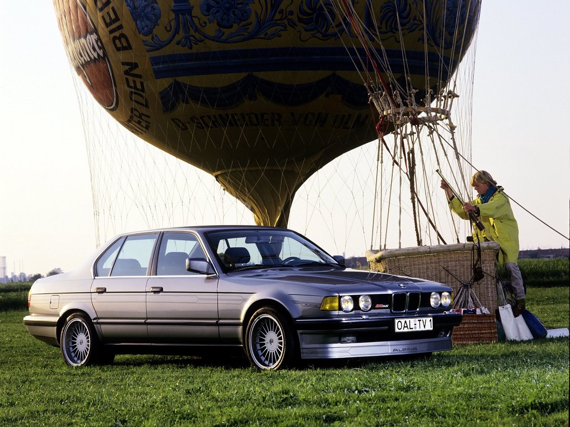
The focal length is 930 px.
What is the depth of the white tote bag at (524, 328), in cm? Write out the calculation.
Endpoints: (516, 316), (528, 340)
True size ≈ 31.7 cm
Apparent size = √((528 - 516)² + (340 - 316)²) = 27 px
Depth = focal length × true size / apparent size = 930 × 31.7 / 27 = 1091.9 cm
